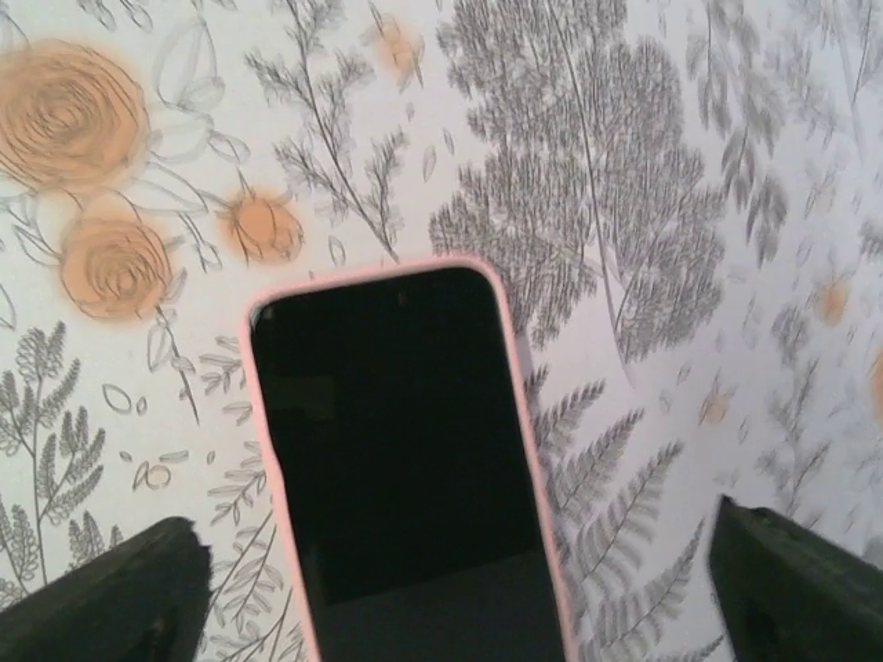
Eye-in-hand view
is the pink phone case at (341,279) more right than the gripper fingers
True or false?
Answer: False
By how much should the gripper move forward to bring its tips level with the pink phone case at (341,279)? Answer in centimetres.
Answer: 8.6
